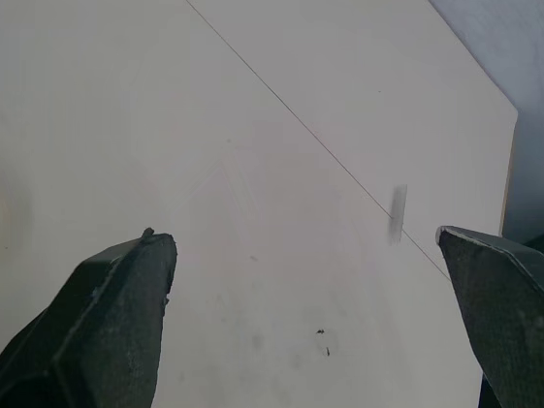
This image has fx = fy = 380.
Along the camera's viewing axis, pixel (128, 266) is 7.4 centimeters out.
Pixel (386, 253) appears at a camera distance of 28.0 centimeters.
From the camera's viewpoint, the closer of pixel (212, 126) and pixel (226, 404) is pixel (226, 404).
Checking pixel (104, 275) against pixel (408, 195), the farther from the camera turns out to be pixel (408, 195).
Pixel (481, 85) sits 53.7 centimeters from the camera.
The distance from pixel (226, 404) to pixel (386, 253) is 15.9 centimeters.
